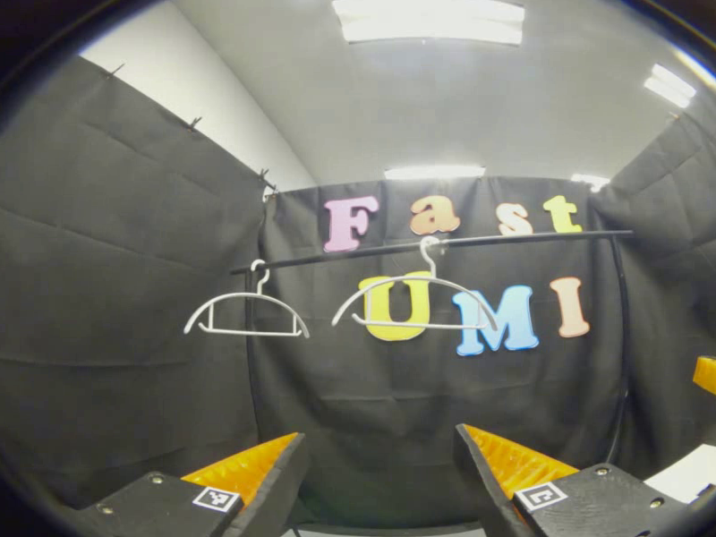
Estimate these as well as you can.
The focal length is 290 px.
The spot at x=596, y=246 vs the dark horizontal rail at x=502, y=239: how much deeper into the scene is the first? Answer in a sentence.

The spot at x=596, y=246 sits 39.0 centimetres further back.

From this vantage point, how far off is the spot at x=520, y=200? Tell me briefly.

Close to 122.6 centimetres.

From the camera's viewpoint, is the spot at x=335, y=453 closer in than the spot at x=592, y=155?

Yes.

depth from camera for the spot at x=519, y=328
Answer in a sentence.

I'd estimate 96.2 centimetres.

